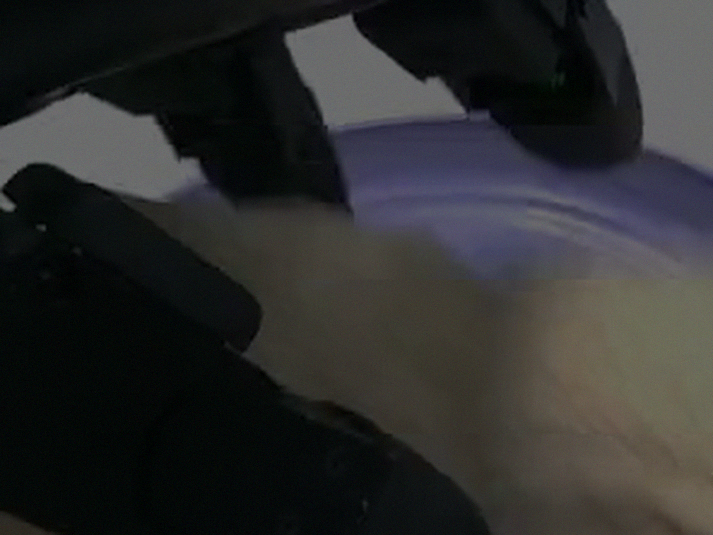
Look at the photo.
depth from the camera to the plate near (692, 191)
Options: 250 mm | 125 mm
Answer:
250 mm
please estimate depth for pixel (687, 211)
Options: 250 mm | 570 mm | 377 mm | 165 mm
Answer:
250 mm
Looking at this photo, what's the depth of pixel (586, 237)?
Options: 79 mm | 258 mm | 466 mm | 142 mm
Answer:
258 mm
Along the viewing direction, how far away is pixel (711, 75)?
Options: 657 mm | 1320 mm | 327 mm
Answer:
327 mm
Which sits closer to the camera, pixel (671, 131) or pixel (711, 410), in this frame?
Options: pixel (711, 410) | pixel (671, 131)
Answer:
pixel (711, 410)
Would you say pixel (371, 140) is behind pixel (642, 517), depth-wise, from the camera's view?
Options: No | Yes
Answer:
Yes
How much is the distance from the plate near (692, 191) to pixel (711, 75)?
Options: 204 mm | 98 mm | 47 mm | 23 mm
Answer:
98 mm
